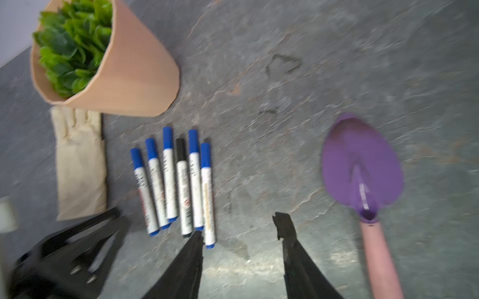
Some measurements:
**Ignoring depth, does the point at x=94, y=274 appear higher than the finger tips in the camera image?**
No.

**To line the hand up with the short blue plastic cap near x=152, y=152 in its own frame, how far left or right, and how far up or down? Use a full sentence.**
The alignment correction needed for the short blue plastic cap near x=152, y=152 in the gripper's frame is 14.5 cm left and 4.7 cm down.

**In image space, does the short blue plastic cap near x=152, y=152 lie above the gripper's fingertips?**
Yes.

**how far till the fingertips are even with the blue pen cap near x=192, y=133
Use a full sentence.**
To be level with the blue pen cap near x=192, y=133, the gripper must still advance 17.4 cm.

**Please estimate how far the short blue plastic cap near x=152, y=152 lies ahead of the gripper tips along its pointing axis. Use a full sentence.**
The approach depth from the fingertips to the short blue plastic cap near x=152, y=152 is about 18.0 cm.

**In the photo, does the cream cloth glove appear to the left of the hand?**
Yes.

